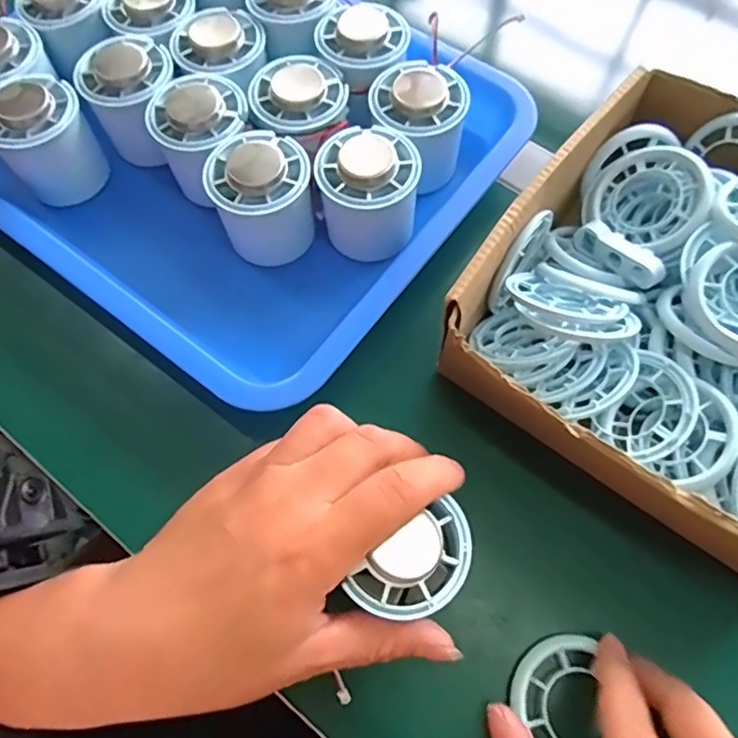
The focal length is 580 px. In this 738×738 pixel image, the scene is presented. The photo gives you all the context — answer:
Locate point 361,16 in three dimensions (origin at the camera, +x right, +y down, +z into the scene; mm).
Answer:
(-5, -209, 344)

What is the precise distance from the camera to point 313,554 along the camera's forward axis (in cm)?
20.7

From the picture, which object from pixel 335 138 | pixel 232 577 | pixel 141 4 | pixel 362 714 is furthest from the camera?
pixel 141 4

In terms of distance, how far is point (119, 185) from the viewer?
37.0 cm

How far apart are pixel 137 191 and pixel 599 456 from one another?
1.045 ft

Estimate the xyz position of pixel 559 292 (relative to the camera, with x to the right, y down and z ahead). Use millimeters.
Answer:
(98, -40, 300)

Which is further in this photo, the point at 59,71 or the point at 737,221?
the point at 59,71

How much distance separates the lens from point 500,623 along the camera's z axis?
0.27m

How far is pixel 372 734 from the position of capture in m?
0.25

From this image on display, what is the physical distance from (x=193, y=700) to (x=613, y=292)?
25.6 cm

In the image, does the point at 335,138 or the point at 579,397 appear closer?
the point at 579,397

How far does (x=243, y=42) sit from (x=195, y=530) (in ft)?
0.91

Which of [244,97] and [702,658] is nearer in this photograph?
[702,658]

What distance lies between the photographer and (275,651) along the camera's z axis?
0.682ft

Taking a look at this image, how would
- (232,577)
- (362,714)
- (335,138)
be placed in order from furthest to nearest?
1. (335,138)
2. (362,714)
3. (232,577)

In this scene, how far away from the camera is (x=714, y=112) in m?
0.31

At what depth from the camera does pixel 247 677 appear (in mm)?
207

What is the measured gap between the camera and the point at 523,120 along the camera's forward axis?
0.34 metres

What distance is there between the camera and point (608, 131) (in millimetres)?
308

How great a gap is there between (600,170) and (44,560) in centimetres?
33.4

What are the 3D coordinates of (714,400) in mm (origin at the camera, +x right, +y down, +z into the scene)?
(156, 14, 263)

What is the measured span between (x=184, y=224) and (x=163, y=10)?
12.4 cm

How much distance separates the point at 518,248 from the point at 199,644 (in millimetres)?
215
